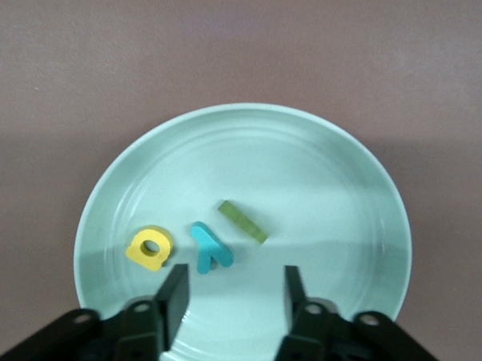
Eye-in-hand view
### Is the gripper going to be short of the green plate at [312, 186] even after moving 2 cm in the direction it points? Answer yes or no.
Yes.

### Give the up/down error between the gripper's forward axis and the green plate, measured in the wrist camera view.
4.5 cm up.

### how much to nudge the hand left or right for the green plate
4.5 cm to the right.

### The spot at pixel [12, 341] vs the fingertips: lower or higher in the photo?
Lower.

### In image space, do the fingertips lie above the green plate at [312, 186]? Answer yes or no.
No.

